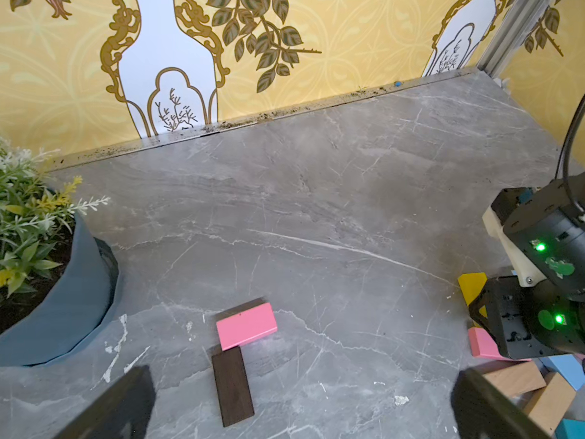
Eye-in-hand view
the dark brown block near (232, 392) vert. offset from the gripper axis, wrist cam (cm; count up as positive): -20
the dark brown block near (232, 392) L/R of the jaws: left
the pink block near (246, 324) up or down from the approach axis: down
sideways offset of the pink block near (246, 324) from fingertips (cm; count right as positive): -5
